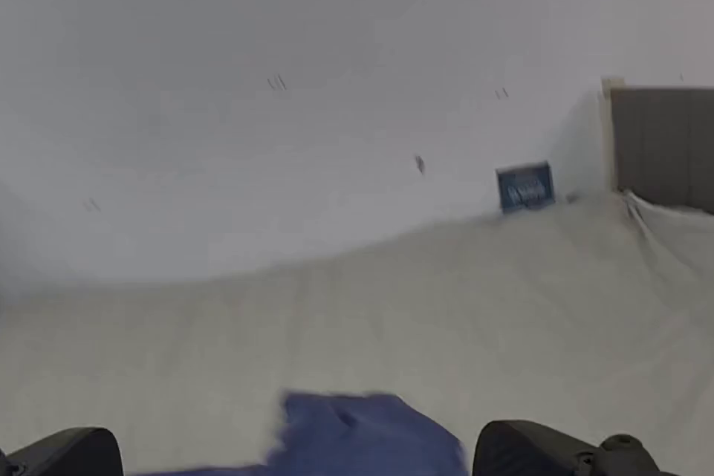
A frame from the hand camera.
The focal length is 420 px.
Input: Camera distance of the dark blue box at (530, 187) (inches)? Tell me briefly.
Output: 44.5 inches.
